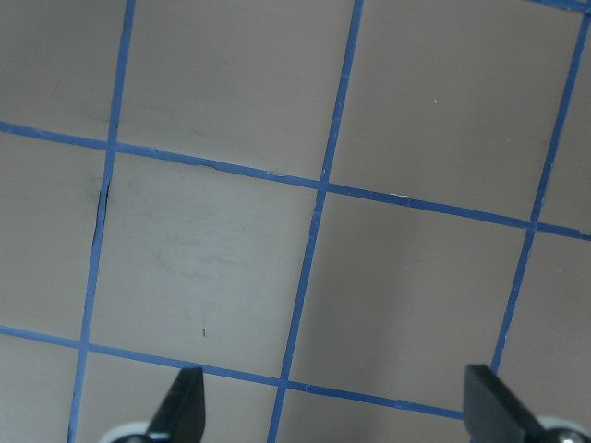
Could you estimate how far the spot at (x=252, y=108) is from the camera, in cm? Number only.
47.2
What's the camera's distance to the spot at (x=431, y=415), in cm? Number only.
51.1
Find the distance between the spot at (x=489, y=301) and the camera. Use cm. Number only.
49.4
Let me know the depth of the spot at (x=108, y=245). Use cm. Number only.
49.2
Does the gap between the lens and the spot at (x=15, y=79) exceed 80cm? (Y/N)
N.
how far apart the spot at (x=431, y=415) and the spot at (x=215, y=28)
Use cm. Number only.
51.0
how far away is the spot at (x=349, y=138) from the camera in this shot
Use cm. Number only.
47.4
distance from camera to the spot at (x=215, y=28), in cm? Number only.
46.2
